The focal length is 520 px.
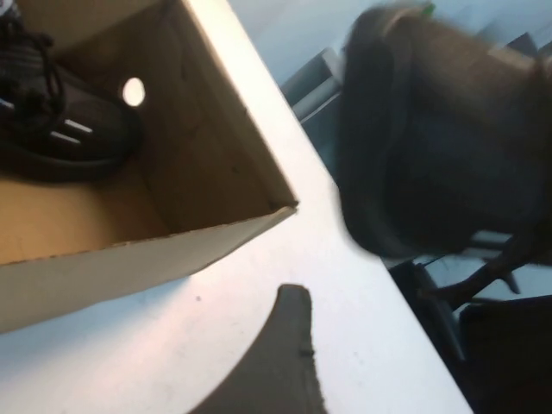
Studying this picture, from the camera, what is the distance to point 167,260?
33.5cm

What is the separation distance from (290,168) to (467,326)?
0.953 meters

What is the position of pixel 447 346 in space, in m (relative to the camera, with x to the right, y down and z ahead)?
(0.415, 0.304, 1.257)

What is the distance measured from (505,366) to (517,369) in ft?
0.088

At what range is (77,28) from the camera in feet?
1.366

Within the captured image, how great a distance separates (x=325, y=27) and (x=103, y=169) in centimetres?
91.4

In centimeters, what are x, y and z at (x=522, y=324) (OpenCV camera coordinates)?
(63.2, 26.9, 134.1)

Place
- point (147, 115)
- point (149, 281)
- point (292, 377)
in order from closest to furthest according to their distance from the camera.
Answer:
point (292, 377) → point (149, 281) → point (147, 115)

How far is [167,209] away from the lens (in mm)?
466

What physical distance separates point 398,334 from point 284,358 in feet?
2.256

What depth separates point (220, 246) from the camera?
1.236 feet

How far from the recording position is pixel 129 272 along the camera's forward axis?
12.30 inches

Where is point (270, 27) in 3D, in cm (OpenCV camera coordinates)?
(-0.6, -40.0, 109.6)

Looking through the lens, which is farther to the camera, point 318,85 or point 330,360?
point 318,85

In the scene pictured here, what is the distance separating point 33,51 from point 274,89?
546 mm

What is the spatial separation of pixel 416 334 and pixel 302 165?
0.978 feet

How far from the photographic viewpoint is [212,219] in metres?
0.442

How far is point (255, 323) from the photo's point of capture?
1.627 ft

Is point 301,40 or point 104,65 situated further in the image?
point 301,40

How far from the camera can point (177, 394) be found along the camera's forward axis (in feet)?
1.260

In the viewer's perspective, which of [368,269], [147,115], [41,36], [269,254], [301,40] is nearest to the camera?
[41,36]

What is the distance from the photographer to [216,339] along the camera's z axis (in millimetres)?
445

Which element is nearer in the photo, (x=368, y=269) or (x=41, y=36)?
(x=41, y=36)
